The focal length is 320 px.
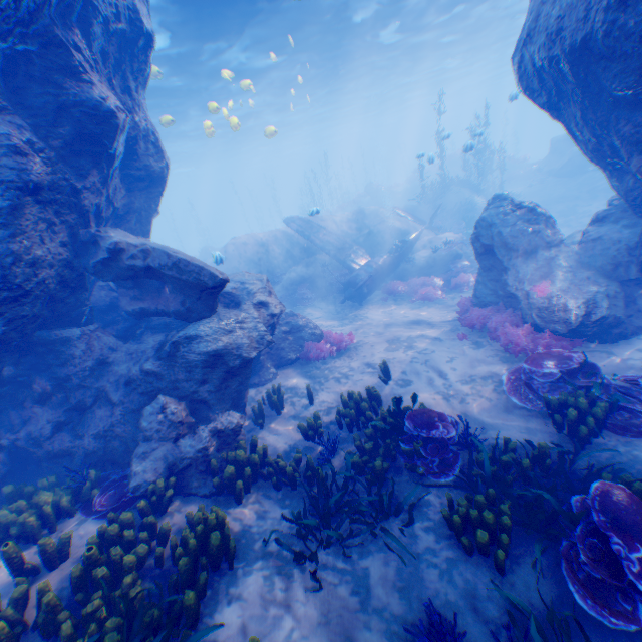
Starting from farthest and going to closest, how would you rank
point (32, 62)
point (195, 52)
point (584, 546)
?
point (195, 52) → point (32, 62) → point (584, 546)

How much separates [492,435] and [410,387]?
2303 millimetres

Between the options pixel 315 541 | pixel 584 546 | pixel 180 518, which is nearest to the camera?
pixel 584 546

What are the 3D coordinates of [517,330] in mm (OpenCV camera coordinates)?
(5265, 256, 8617)

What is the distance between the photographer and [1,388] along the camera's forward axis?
666 cm

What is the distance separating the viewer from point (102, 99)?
6.64 meters

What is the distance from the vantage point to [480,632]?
384 cm

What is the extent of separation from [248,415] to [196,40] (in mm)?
17792

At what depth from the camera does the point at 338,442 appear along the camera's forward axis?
735 cm

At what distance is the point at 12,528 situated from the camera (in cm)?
505

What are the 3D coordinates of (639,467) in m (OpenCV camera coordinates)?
(5.05, 2.33, 5.09)

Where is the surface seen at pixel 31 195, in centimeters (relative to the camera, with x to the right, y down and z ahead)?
(-543, -236, 602)

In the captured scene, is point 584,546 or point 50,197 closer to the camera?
point 584,546

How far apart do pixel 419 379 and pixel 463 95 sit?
70.7 metres

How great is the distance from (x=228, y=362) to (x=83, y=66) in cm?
675

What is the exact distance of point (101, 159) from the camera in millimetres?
7242

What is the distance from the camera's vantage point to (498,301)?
10.0m

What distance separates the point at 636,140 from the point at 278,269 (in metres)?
16.3

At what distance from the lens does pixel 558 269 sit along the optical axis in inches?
336

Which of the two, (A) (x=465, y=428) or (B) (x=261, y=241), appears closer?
(A) (x=465, y=428)

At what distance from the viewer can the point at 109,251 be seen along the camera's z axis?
22.1ft

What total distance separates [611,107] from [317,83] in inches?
1051

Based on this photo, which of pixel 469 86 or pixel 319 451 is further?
pixel 469 86
